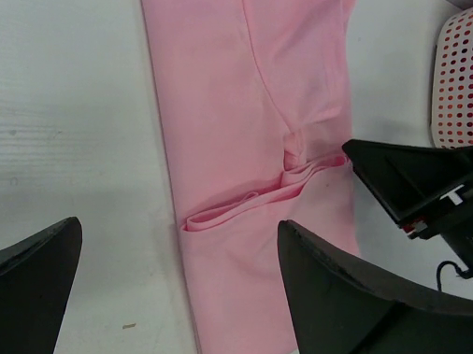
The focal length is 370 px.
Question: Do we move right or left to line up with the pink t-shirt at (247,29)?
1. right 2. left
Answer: 1

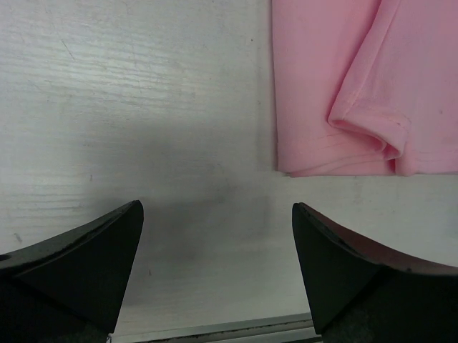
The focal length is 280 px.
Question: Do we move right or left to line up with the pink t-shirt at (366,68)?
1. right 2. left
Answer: 1

